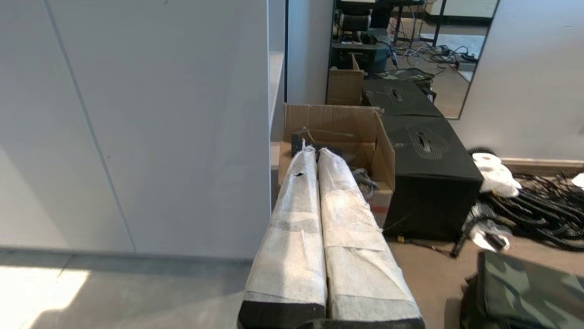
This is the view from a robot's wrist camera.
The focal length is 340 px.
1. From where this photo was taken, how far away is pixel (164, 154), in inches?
roughly 26.6 in
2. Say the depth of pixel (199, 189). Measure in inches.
roughly 28.5 in
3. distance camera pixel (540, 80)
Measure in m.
roughly 1.181 m
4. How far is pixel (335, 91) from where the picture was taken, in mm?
roughly 1239 mm
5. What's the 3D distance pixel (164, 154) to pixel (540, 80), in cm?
roughly 125.5 cm
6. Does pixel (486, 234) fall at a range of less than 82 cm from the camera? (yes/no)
no
